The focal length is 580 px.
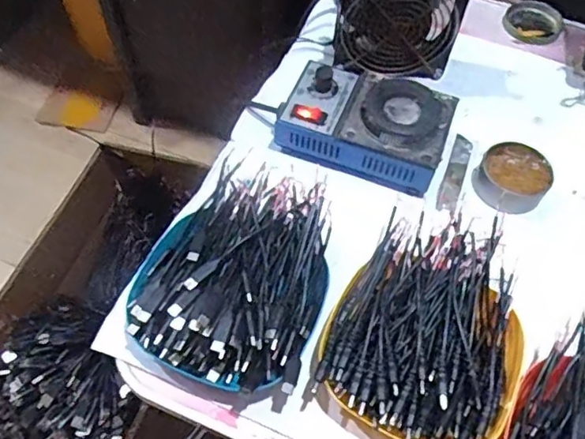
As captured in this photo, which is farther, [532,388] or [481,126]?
[481,126]

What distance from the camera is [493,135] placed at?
0.583 meters

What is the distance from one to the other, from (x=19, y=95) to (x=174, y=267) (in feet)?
3.634

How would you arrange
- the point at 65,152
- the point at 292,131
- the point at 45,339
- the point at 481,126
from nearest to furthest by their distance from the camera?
the point at 292,131 < the point at 481,126 < the point at 45,339 < the point at 65,152

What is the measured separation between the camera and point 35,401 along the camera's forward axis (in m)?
0.700

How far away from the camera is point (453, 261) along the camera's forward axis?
435 millimetres

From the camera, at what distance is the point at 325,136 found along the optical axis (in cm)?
51.9

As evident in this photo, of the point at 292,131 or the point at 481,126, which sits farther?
the point at 481,126

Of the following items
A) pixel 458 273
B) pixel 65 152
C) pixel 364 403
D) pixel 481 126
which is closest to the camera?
pixel 364 403

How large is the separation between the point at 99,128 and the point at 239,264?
3.094 feet

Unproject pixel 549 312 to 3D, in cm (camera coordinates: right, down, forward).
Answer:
(21.1, 7.6, 47.6)

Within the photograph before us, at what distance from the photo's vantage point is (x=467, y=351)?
0.409m

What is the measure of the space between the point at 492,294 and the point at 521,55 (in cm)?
33.4

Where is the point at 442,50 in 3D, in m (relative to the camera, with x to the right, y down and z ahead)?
(0.153, -0.172, 0.591)

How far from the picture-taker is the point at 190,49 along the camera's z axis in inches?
48.53

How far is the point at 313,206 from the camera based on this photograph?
1.509ft

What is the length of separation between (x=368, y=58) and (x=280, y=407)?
36.1 cm

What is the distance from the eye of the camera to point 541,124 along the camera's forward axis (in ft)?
1.950

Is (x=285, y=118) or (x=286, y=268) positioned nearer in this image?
(x=286, y=268)

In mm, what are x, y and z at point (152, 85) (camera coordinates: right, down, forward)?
(-299, -287, 1244)

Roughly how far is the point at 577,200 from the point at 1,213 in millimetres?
1226

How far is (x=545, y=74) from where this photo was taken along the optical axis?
63.2cm

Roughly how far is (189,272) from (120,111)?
932 mm
